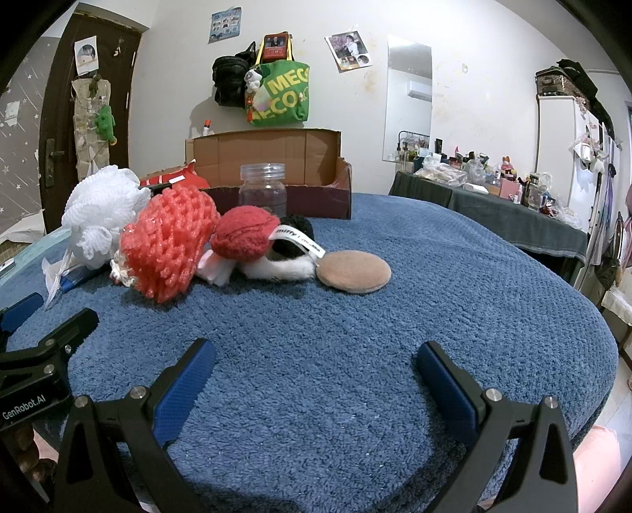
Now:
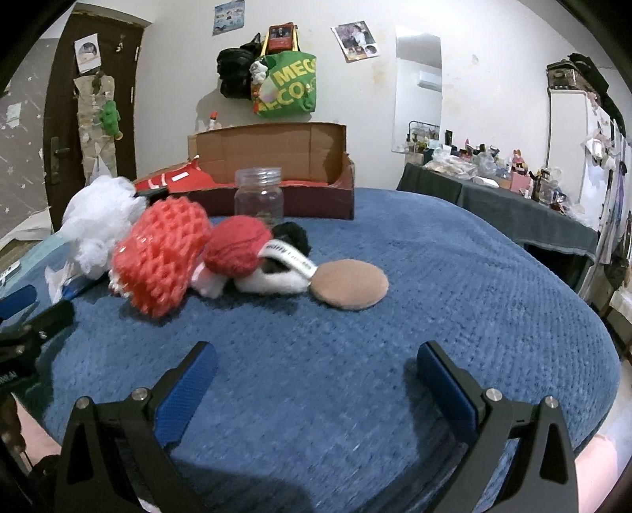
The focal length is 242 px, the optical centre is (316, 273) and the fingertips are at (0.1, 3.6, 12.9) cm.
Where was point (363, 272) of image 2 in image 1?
[366, 261]
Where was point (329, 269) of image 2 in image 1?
[333, 258]
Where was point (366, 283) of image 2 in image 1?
[370, 270]
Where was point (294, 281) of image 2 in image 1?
[301, 267]
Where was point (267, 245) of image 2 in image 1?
[277, 229]
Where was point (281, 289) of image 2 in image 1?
[288, 275]
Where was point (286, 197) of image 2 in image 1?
[288, 195]
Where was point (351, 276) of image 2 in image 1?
[356, 263]
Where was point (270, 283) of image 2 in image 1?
[277, 269]
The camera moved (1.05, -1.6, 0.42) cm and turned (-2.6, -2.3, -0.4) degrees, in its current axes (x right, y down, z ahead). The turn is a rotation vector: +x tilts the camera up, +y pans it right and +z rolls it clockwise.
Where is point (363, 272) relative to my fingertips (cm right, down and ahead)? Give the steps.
Match in image 1: (366, 261)
Lens distortion: small
With the camera's turn undone = (366, 261) rotated by (2.6, 2.3, 0.4) degrees = (377, 250)
Shift in y = 250 - 272 = -22 px
Pixels from centre = 250 - 273 = -23 px
Depth = (focal length · move down - pixels from centre · move ahead) / shift = (242 · (-1.6) - (-23) · 0.42) / (-22) = (-387.2 - (-9.66)) / (-22) = -377.54 / (-22) = 17.2 cm
Right of the camera = (x - centre x) · depth / focal length = (363 - 316) · 17.2 / 242 = 3.3 cm
Down from the camera = (y - centre y) · depth / focal length = (272 - 273) · 17.2 / 242 = -0.1 cm
Offset = (right, down, depth) - fingertips = (3.3, -0.1, 17.2) - (0.1, 3.6, 12.9) = (3.2, -3.7, 4.3) cm
If I closed now, would that point be between the fingertips? no
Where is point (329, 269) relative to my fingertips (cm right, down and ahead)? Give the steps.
Match in image 1: (333, 258)
Lens distortion: small
With the camera's turn undone = (333, 258) rotated by (2.6, 2.3, 0.4) degrees = (343, 247)
Shift in y = 247 - 269 = -22 px
Pixels from centre = 247 - 273 = -26 px
Depth = (focal length · move down - pixels from centre · move ahead) / shift = (242 · (-1.6) - (-26) · 0.42) / (-22) = (-387.2 - (-10.92)) / (-22) = -376.28 / (-22) = 17.1 cm
Right of the camera = (x - centre x) · depth / focal length = (329 - 316) · 17.1 / 242 = 0.9 cm
Down from the camera = (y - centre y) · depth / focal length = (269 - 273) · 17.1 / 242 = -0.3 cm
Offset = (right, down, depth) - fingertips = (0.9, -0.3, 17.1) - (0.1, 3.6, 12.9) = (0.8, -3.9, 4.2) cm
If I closed now, would that point be between the fingertips? no
